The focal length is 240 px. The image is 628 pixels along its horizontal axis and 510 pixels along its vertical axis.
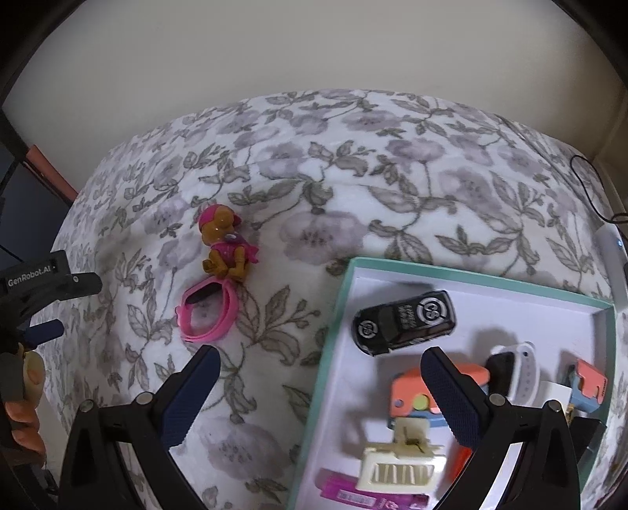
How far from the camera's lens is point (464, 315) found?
0.162m

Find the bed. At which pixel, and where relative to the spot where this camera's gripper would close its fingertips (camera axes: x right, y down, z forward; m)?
(392, 188), offset (0.071, -0.121, 0.088)

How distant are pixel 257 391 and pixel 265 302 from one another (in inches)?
2.90

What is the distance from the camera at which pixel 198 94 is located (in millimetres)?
359

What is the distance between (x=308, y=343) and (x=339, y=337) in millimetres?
29

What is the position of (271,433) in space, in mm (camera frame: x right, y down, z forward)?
(-36, 121, 155)

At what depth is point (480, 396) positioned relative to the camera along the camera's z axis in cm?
6.3

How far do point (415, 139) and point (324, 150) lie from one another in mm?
112

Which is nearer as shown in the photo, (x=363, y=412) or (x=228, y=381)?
(x=363, y=412)

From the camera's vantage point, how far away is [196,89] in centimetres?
34.9

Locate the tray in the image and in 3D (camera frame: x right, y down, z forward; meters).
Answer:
(333,353), at (0.010, 0.052, 0.157)

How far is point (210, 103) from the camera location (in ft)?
1.231

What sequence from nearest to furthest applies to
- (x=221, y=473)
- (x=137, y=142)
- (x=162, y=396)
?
1. (x=162, y=396)
2. (x=221, y=473)
3. (x=137, y=142)

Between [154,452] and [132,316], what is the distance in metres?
0.248

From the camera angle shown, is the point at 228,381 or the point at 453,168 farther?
the point at 453,168

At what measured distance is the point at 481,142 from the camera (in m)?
0.228

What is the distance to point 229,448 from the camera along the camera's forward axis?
153 millimetres

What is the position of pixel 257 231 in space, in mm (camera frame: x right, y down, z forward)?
(-59, -43, 225)

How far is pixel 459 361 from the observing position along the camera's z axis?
150mm
